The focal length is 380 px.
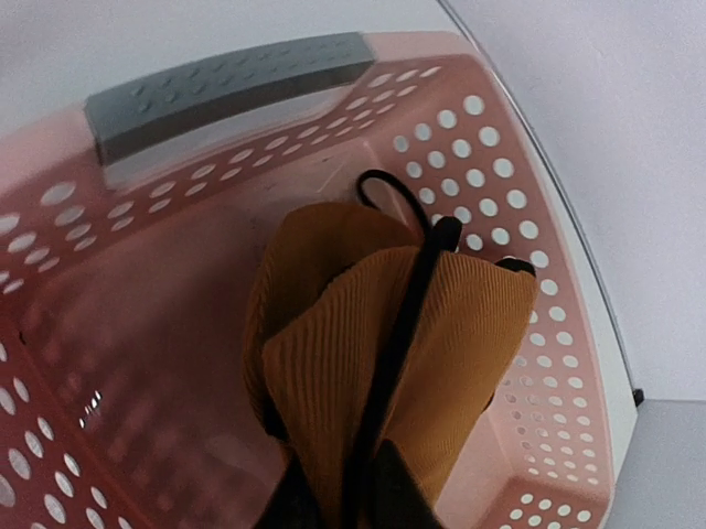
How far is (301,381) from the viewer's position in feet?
0.24

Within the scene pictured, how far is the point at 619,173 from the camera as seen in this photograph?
32.3 cm

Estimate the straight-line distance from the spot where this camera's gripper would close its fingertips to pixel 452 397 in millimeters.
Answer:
33

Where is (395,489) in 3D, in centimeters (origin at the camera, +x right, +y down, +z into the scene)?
(0.9, 4.1, 6.0)

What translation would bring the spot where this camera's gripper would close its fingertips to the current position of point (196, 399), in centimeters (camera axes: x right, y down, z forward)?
(-6.0, 0.2, 4.3)

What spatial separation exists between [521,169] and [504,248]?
0.134ft

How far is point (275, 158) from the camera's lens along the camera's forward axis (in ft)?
0.48

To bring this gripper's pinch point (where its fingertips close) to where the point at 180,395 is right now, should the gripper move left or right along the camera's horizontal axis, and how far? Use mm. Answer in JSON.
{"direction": "left", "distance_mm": 65}

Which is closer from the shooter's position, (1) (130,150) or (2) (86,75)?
(1) (130,150)

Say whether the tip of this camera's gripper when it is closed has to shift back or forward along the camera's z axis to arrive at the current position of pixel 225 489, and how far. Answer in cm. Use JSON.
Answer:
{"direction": "forward", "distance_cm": 4.2}

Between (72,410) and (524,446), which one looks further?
(524,446)

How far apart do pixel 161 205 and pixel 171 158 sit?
3.7cm

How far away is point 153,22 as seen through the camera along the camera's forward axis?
5.61 inches

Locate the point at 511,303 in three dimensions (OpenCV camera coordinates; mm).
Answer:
(54, 12, 114)

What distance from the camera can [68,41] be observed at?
0.392ft

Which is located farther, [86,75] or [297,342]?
[86,75]

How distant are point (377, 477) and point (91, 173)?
0.284 feet

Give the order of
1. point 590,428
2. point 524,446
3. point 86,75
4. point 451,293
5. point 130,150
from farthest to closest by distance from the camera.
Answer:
point 524,446 → point 590,428 → point 86,75 → point 451,293 → point 130,150

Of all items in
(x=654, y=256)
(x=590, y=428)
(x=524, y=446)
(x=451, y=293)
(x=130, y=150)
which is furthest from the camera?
(x=654, y=256)

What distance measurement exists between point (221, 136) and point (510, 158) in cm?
11.5

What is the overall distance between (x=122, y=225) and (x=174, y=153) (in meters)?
0.04

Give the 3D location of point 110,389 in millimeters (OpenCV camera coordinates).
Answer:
(-88, 47, 119)

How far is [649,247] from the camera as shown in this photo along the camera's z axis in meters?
0.35

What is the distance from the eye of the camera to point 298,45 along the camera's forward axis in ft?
0.28

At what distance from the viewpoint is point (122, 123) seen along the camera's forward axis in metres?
0.06

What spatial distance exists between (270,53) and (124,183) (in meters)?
0.05

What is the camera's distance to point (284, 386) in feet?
0.24
